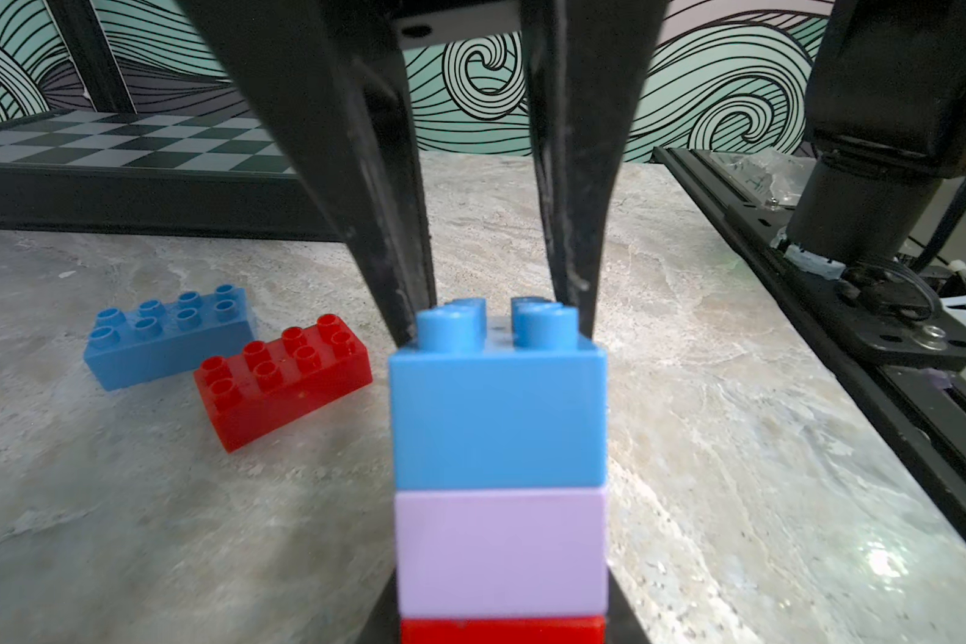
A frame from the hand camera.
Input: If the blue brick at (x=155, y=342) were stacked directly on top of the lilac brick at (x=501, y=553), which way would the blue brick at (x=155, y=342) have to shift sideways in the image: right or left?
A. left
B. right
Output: B. right
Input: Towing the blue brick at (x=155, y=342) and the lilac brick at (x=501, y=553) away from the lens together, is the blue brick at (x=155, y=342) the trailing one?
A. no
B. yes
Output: A. no
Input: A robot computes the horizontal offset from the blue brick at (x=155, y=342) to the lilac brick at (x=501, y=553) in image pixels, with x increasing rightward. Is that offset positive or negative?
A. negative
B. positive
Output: B. positive
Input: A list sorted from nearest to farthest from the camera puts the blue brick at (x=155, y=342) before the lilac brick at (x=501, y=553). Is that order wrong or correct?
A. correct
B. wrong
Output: B. wrong
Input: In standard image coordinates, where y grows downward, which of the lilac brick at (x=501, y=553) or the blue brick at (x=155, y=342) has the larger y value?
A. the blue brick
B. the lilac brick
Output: B. the lilac brick
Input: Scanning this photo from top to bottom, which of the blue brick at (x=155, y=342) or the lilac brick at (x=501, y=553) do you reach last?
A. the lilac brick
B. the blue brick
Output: A. the lilac brick
